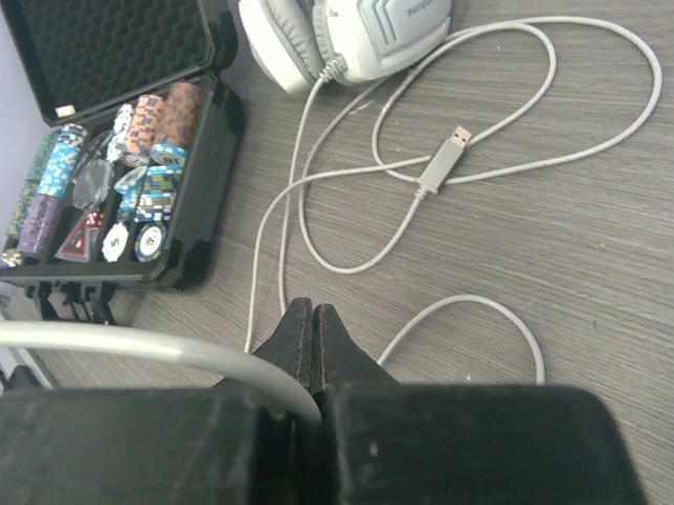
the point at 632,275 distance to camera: 24.3 cm.
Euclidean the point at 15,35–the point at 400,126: 53.5 cm.
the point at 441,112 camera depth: 34.3 cm.
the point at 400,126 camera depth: 35.7 cm.
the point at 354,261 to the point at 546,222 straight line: 13.0 cm.
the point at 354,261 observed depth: 33.7 cm.
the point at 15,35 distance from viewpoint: 56.4 cm.
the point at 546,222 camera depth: 27.5 cm.
